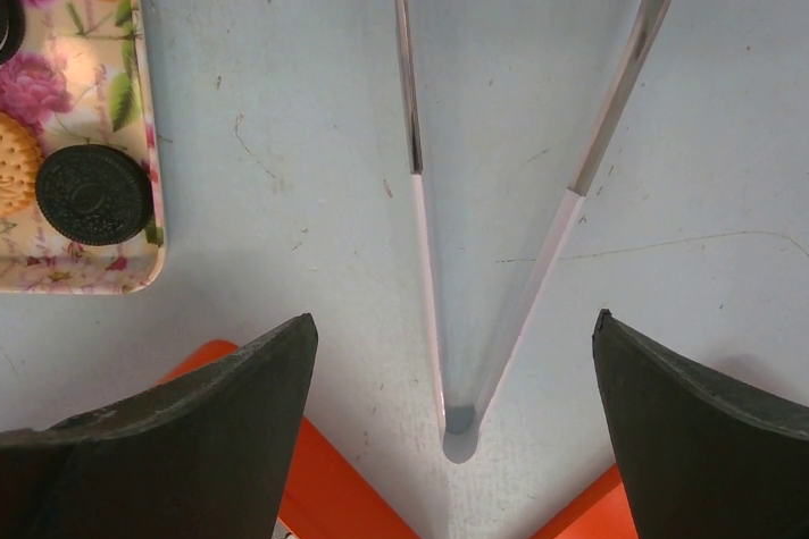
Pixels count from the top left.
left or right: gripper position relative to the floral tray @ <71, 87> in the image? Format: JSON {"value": "right"}
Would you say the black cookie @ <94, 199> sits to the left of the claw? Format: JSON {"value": true}
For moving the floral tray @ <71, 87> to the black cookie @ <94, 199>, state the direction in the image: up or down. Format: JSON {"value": "down"}
